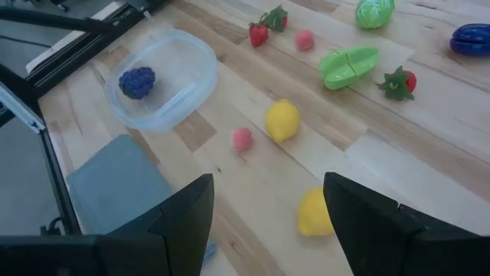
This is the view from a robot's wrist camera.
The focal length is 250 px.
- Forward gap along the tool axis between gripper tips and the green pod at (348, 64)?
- 22.2 cm
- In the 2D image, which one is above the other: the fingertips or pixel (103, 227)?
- The fingertips
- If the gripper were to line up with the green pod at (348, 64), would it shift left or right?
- Right
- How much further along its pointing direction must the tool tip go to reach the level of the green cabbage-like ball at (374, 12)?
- 27.9 cm
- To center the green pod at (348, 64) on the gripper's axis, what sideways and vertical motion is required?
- Right: 11.5 cm, up: 3.4 cm
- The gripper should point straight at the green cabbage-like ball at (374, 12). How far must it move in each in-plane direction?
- Right: 16.2 cm, up: 9.8 cm
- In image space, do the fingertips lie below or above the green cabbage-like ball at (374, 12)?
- Below
